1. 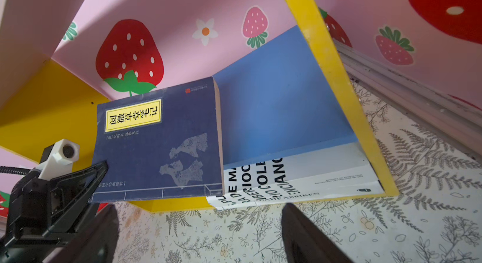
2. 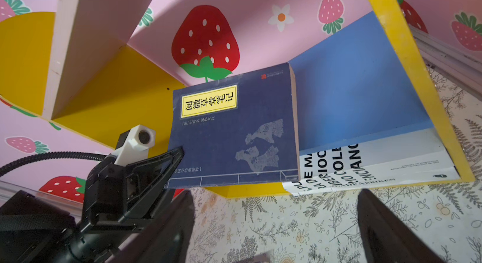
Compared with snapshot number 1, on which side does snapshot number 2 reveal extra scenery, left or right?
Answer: left
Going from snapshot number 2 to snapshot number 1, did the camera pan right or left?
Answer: right
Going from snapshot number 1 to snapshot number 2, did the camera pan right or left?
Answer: left
